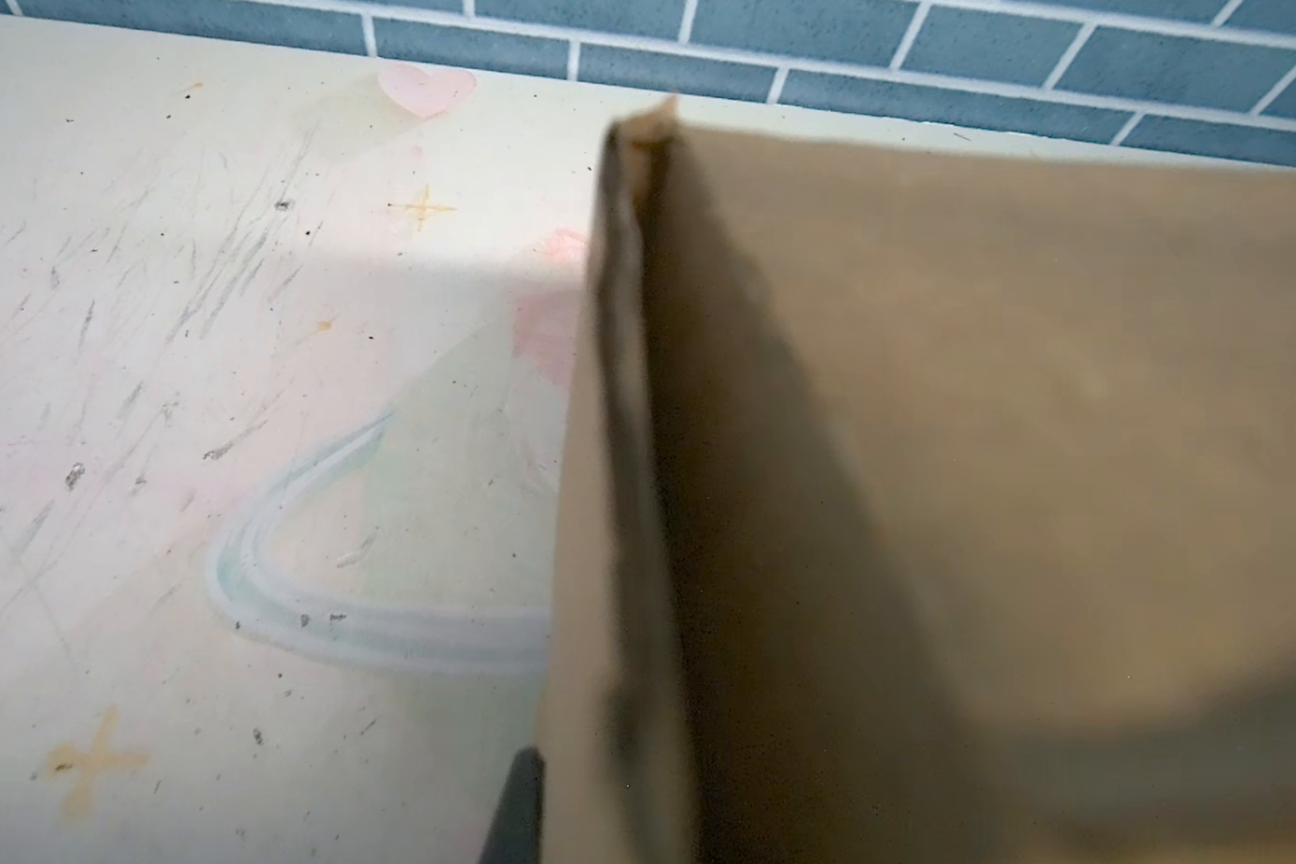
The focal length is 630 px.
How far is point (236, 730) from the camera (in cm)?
16.7
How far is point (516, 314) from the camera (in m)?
0.256
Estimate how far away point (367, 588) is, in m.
0.190
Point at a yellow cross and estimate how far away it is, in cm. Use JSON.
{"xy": [71, 760], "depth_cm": 16.1}
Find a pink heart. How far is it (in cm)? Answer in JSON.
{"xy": [425, 91], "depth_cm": 34.2}
